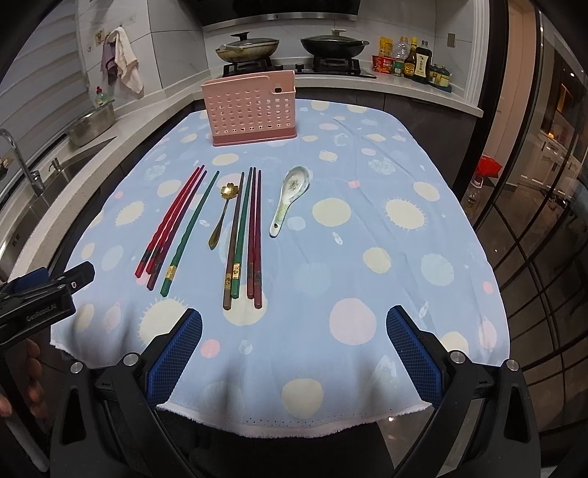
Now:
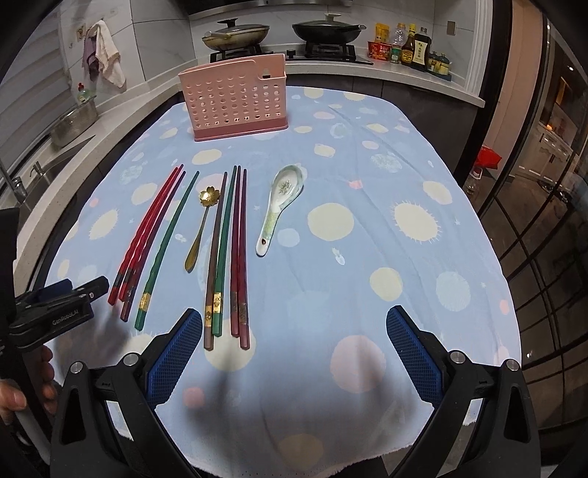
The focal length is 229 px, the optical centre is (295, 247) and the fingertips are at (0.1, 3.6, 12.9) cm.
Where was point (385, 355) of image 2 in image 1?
[376, 316]
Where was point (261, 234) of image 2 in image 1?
[274, 220]
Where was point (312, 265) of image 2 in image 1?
[315, 244]
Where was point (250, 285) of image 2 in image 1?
[264, 258]
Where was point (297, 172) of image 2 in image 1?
[304, 173]
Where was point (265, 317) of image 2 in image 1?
[275, 283]
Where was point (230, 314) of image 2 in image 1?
[246, 280]
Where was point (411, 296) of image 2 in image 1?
[398, 271]
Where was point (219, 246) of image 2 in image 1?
[238, 229]
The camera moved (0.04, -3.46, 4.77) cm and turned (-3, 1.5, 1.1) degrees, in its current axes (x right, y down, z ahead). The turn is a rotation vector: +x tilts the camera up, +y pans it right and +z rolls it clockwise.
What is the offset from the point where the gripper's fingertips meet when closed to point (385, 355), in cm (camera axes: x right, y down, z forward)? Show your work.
In image 1: (376, 316)
Lens distortion: too large to triangulate
Estimated depth ≈ 16.2 cm
Right of the camera ≈ 7.4 cm
Down from the camera ≈ 8.9 cm
From the fingertips = (right, down, depth) - fingertips = (7.4, 8.9, 16.2) - (0.1, 3.6, 12.9) = (7.3, 5.3, 3.3) cm
Would the fingertips close on that exact spot? no
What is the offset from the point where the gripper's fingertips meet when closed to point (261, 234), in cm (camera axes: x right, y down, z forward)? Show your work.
In image 1: (274, 220)
Lens distortion: small
Corrected for the turn = (274, 220) rotated by (3, -1.5, -1.1) degrees = (267, 208)
Parallax in y = 208 - 234 = -26 px
Pixels from centre = 208 - 247 = -39 px
Depth = (focal length * move down - pixels from centre * move ahead) / parallax = (229 * (-3.46) - (-39) * 4.77) / (-26) = (-792.34 - (-186.03)) / (-26) = -606.31 / (-26) = 23.3 cm
Right of the camera = (x - centre x) * depth / focal length = (261 - 295) * 23.3 / 229 = -3.5 cm
Down from the camera = (y - centre y) * depth / focal length = (234 - 247) * 23.3 / 229 = -1.3 cm
From the fingertips = (right, down, depth) - fingertips = (-3.5, -1.3, 23.3) - (0.1, 3.6, 12.9) = (-3.6, -4.9, 10.4) cm
Would the fingertips close on that exact spot? no
